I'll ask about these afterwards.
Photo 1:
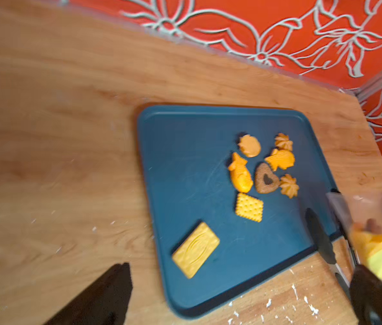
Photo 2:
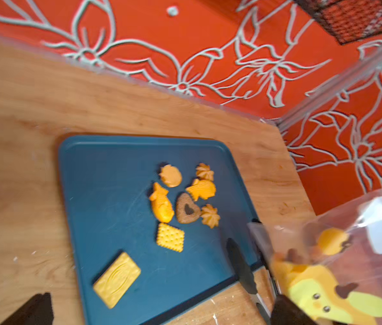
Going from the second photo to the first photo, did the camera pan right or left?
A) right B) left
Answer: B
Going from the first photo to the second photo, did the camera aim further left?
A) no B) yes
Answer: A
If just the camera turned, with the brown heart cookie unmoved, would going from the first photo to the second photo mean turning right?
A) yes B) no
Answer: A
